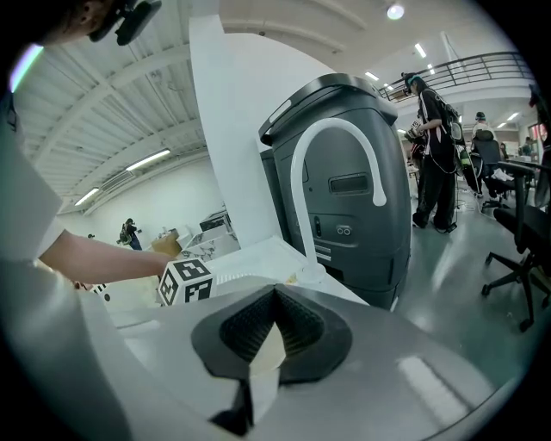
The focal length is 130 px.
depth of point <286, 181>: 599 millimetres.
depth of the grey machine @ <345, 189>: 371 millimetres.
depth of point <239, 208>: 657 millimetres.
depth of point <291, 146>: 475 millimetres.
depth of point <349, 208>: 385 millimetres.
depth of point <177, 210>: 3329 millimetres.
